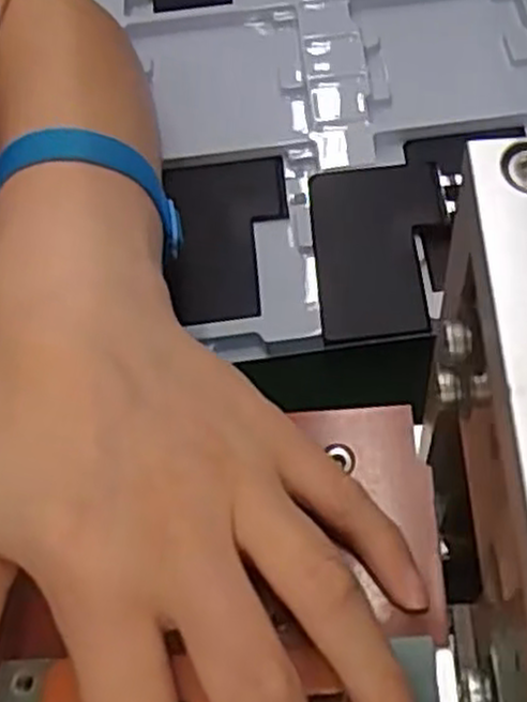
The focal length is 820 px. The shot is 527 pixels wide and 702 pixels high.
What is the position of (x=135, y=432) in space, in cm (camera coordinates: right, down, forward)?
(-3.2, 1.9, 22.2)

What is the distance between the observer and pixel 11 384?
231 millimetres

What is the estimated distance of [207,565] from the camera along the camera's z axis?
0.207 m

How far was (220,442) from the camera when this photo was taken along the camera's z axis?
22.3 cm

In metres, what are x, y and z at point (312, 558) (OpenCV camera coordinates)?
(0.012, 0.047, 0.205)

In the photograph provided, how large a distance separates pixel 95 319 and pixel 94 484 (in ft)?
0.154

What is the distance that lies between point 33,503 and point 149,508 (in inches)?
1.10

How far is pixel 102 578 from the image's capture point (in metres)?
0.207

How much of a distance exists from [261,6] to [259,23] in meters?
0.010

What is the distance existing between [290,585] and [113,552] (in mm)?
42

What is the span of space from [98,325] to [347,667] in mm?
106

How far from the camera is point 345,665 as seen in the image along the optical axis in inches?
7.89

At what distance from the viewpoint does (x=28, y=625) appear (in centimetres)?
23.1

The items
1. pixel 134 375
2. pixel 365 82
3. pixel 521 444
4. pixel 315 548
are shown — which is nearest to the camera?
pixel 521 444

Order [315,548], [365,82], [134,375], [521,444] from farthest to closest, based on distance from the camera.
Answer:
[365,82] → [134,375] → [315,548] → [521,444]

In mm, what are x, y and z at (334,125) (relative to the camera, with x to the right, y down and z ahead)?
(36, -116, 410)

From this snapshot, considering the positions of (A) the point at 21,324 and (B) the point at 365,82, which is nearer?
(A) the point at 21,324

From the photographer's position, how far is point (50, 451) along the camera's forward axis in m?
0.218

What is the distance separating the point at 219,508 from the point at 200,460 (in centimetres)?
1.3

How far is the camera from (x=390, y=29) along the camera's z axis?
0.453m

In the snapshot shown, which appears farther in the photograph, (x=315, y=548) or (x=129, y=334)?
(x=129, y=334)

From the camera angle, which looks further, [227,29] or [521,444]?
[227,29]

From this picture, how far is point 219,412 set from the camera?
23.0 cm
